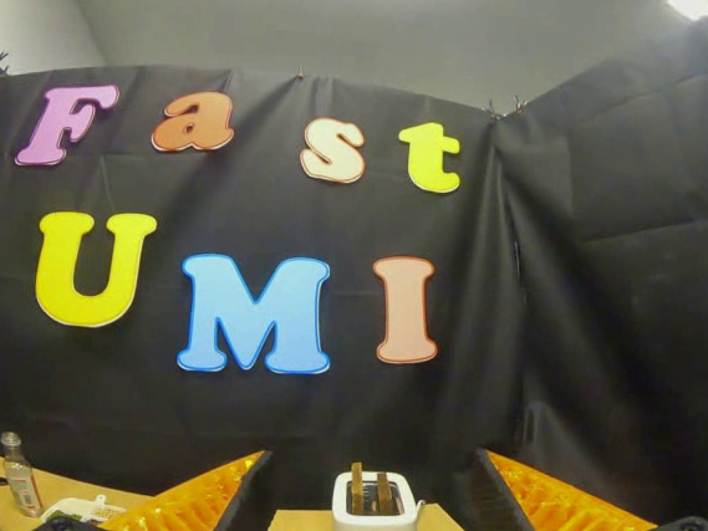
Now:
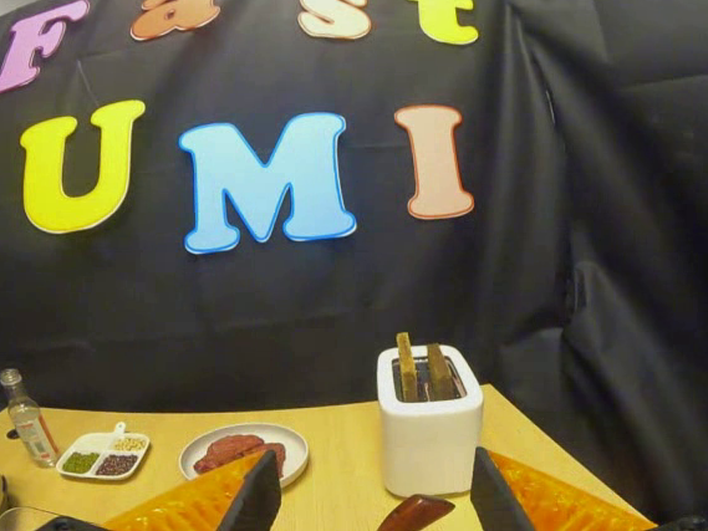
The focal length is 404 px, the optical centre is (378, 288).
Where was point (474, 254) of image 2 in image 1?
[434, 394]
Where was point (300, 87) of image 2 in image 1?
[295, 226]
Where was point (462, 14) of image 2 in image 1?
[448, 158]
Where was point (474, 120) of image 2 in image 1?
[447, 268]
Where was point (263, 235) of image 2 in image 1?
[247, 364]
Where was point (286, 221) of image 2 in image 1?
[268, 355]
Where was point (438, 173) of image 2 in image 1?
[407, 322]
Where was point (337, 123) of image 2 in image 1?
[322, 271]
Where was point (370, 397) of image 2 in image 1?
[325, 507]
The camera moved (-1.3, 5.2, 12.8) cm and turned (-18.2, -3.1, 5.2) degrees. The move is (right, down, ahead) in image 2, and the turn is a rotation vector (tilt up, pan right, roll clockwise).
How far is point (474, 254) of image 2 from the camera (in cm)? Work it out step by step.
Match in image 1: (434, 394)
Lens distortion: too large to triangulate
Depth by eye: about 96.6 cm
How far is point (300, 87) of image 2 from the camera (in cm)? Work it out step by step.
Match in image 1: (295, 226)
Lens distortion: too large to triangulate
Depth by eye: about 81.8 cm
